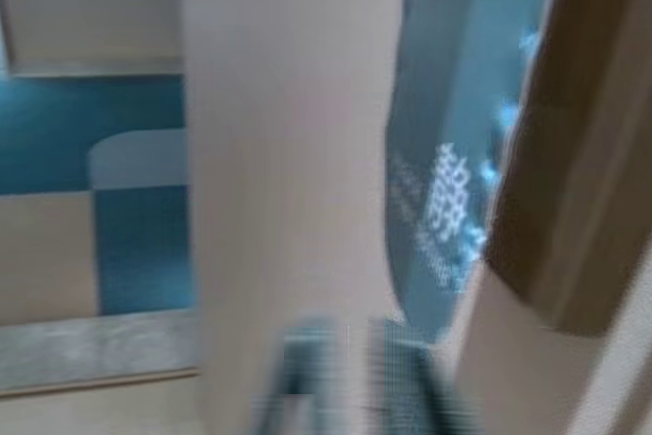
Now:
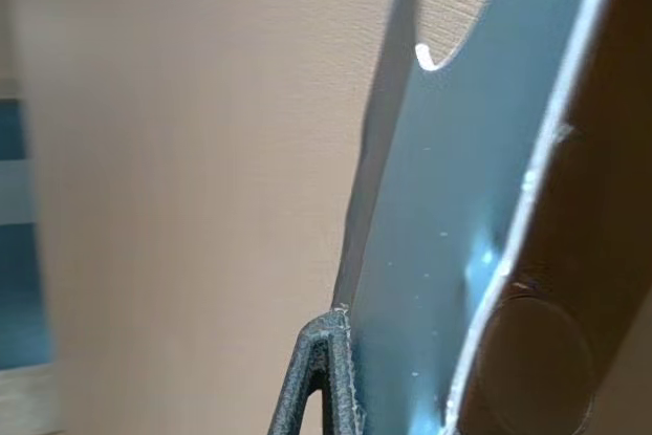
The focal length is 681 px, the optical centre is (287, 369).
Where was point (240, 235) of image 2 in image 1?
[356, 133]
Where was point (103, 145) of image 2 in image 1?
[252, 83]
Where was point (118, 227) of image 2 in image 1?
[260, 153]
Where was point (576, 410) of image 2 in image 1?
[557, 182]
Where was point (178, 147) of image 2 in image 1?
[313, 70]
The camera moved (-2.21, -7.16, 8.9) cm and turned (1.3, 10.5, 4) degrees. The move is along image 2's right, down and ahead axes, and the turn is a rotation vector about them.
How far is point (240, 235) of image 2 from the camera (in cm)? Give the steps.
In image 1: (356, 133)
Lens distortion: small
With the camera's turn undone = (356, 133) rotated by (-1.3, -10.5, -4) degrees = (215, 150)
Shift in y = 150 − 235 = -85 px
Pixels from centre = 150 − 369 = -219 px
Depth = (focal length × move down − pixels from centre × move ahead) / shift = (681 × (-7.16) − (-219) × 8.9) / (-85) = (-4875.96 − (-1949.1)) / (-85) = -2926.86 / (-85) = 34.4 cm
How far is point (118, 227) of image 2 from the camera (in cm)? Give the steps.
In image 1: (260, 153)
Lens distortion: small
With the camera's turn undone = (260, 153) rotated by (-1.3, -10.5, -4) degrees = (118, 171)
Shift in y = 171 − 227 = -56 px
Pixels from centre = 171 − 369 = -198 px
Depth = (focal length × move down − pixels from centre × move ahead) / shift = (681 × (-7.16) − (-198) × 8.9) / (-56) = (-4875.96 − (-1762.2)) / (-56) = -3113.76 / (-56) = 55.6 cm
